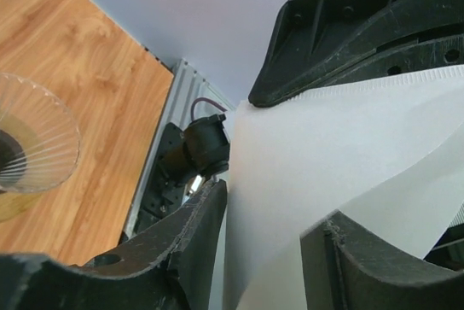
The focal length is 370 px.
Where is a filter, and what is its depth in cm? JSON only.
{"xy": [7, 131], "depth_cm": 30.2}
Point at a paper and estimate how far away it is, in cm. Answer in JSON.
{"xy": [368, 149], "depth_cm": 12.5}
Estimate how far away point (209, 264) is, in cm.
11.5
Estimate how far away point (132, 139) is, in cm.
62.2
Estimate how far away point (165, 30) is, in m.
0.814
